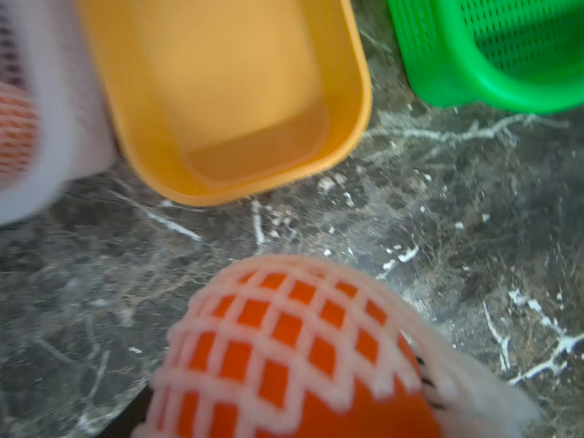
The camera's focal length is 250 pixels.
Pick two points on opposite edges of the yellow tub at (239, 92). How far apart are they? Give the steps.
Actual size ≈ 16.3 cm
Opposite edges: (110, 102), (371, 102)
Size in pixels = 371 - 110 = 261 px
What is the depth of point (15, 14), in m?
0.111
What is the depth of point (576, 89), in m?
0.139
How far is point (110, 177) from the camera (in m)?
0.215
